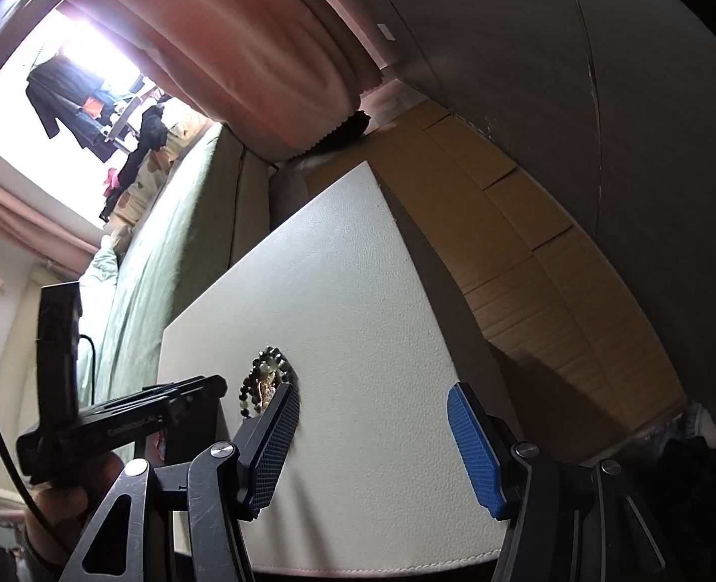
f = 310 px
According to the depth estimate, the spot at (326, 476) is 19 cm from the camera.
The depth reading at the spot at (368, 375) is 20 cm.
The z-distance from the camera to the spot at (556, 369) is 48 cm.
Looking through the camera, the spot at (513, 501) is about 6 cm away.
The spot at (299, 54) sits 99 cm from the camera.
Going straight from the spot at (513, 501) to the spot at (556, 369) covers 54 cm.
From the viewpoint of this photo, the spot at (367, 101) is 144 cm away.
